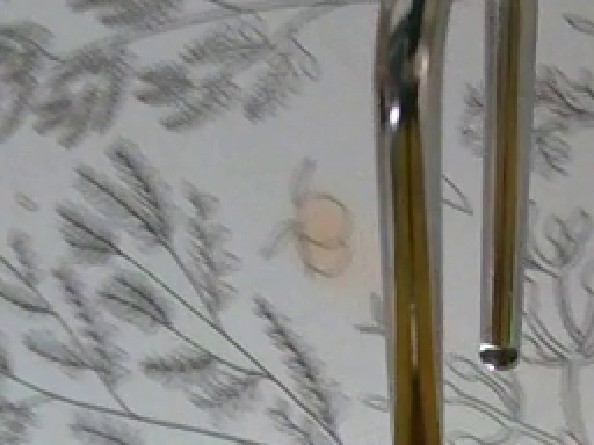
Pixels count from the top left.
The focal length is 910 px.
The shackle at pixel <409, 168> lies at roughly 8 centimetres from the camera.
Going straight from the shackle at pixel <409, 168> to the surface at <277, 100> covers 8 centimetres.
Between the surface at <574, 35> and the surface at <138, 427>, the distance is 11 centimetres.
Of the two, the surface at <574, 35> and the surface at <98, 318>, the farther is the surface at <98, 318>.
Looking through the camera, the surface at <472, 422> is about 14 centimetres away.
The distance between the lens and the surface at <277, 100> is 15 centimetres.
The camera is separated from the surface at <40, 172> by 18 centimetres.
